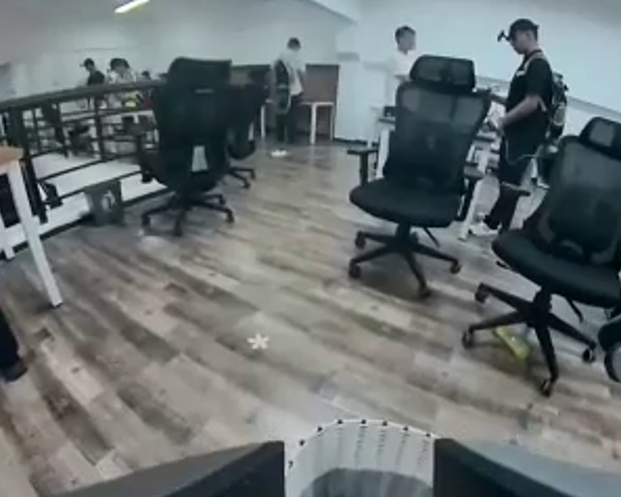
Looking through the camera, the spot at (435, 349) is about 114 cm away.
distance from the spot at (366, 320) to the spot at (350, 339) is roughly 15 cm
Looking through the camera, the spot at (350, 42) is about 467 cm away.
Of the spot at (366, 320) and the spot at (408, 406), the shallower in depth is the spot at (408, 406).
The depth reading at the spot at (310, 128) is 529 cm.
